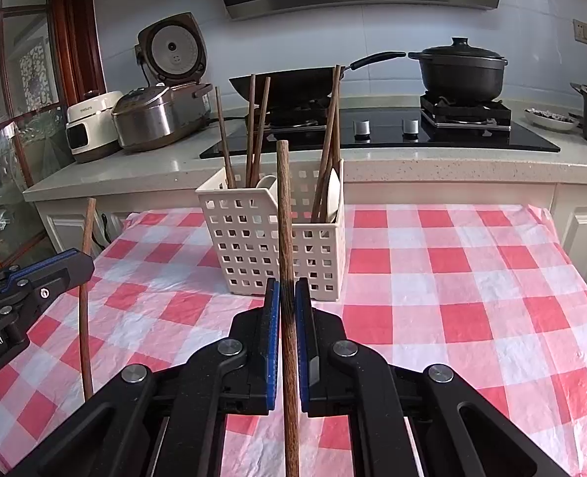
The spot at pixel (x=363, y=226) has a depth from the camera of 48 cm.
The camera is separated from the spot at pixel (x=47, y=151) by 111 cm.
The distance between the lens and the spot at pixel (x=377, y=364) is 7 cm.
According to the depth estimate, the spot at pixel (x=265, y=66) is 96 cm from the camera.
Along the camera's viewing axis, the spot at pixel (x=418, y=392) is 7 cm out.
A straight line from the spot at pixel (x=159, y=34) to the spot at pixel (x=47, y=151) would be 86 cm long.
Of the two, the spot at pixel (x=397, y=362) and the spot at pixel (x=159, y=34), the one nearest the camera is the spot at pixel (x=397, y=362).
